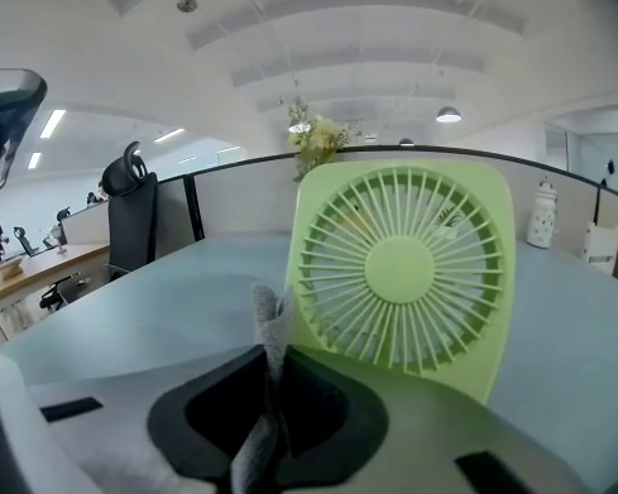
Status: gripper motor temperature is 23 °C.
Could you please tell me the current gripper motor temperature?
The gripper motor temperature is 23 °C.

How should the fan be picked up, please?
Gently, by its outer frame.

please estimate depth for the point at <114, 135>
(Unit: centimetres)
The depth is 259.2 centimeters.

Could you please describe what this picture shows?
A wide-angle view of an office shows a light green fan on a desk in front of a gripper, with a desk divider, flowers, a white bottle and a black office chair in the background.

